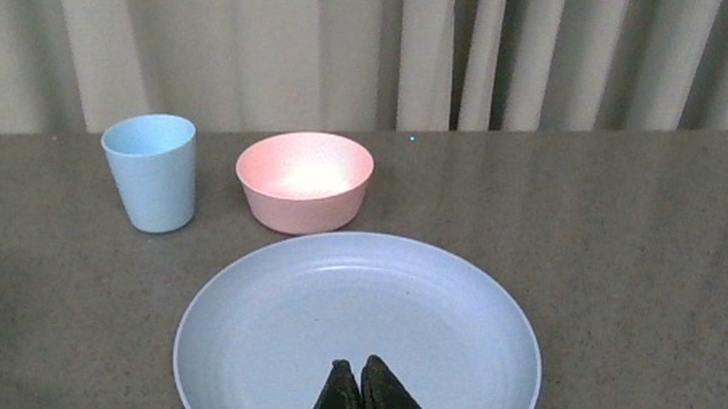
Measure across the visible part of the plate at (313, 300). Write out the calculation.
Actual size: about 22.0 cm
Edge pixels: (173, 365), (537, 343)
Apparent size = sqrt((537 - 173)^2 + (365 - 343)^2) = 365 px
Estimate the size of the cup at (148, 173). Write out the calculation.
Actual size: about 10.2 cm
Edge pixels: (148, 114), (148, 231)
Apparent size = 231 - 114 = 117 px
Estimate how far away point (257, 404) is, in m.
0.38
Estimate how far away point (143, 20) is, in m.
0.65
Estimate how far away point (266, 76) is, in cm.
67.7
